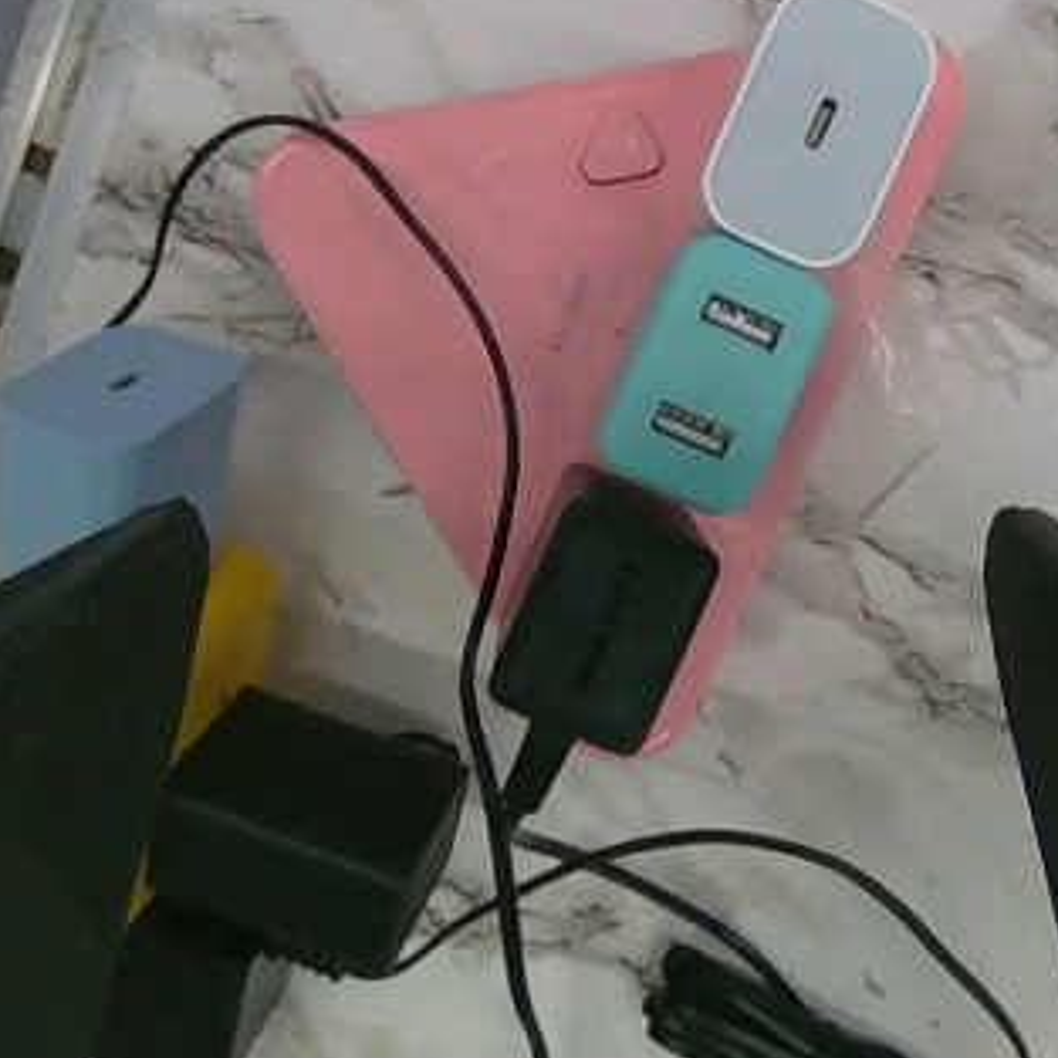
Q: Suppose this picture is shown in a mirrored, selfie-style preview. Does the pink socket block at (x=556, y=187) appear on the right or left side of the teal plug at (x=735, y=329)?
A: Right.
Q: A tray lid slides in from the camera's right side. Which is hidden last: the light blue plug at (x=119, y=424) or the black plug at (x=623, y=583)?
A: The light blue plug.
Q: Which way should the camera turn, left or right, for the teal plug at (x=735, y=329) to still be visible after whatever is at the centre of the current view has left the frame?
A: Right.
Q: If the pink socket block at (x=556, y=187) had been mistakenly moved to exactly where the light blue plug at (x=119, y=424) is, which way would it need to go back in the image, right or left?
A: Right.
